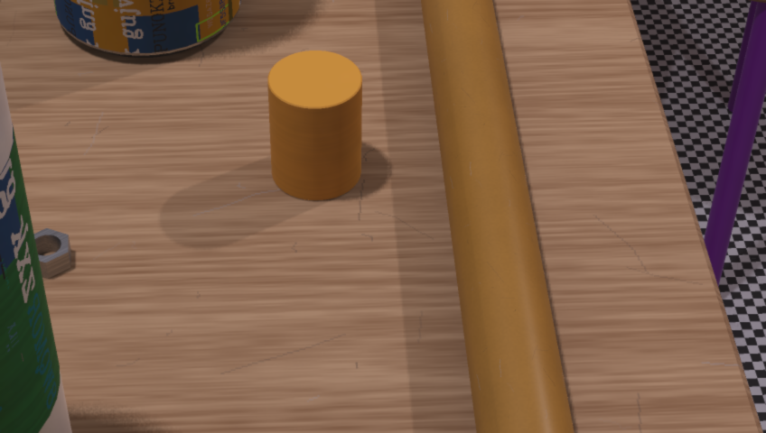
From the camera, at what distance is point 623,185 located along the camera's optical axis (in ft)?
1.562

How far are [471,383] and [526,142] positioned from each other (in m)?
0.119

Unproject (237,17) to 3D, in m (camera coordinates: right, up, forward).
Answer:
(-0.052, 0.071, 0.539)

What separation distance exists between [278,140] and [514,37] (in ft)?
0.379

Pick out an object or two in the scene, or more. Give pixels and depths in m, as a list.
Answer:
- cylinder [315,124]: 0.447 m

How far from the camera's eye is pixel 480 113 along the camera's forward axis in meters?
0.461

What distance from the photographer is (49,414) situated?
0.352 m

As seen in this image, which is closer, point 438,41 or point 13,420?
point 13,420

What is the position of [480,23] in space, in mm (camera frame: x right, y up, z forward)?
(32, 64, 496)

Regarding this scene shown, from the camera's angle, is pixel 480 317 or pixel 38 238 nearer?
pixel 480 317

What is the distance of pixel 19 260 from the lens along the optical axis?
1.046 feet

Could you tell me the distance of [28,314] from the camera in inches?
12.95

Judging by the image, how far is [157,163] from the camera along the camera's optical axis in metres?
0.480

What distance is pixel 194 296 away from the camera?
1.435 feet

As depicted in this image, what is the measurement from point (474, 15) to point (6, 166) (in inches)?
8.99

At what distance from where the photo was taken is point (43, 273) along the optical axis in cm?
44.0

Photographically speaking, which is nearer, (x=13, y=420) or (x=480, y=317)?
(x=13, y=420)

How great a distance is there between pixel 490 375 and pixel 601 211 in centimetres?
9.9
